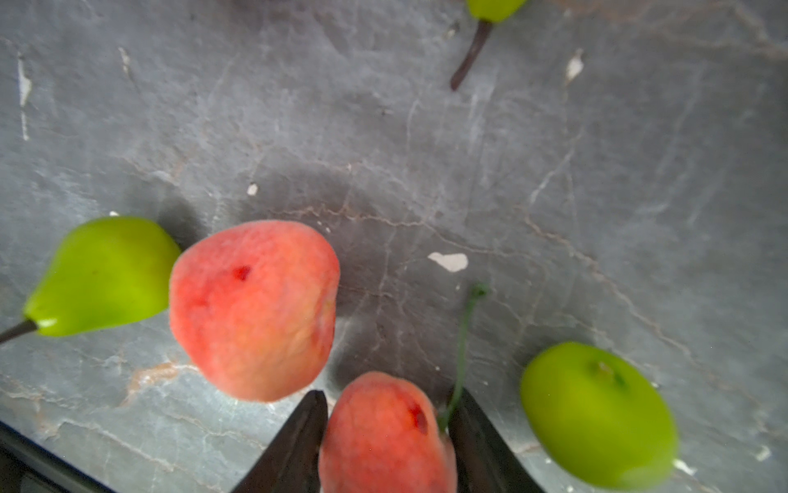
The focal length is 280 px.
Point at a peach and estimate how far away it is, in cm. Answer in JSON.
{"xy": [387, 450], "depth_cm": 6.8}
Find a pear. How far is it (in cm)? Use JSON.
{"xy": [105, 283], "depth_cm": 7.4}
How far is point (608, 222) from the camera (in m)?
0.074
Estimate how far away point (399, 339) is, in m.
0.093
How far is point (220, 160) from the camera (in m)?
0.086
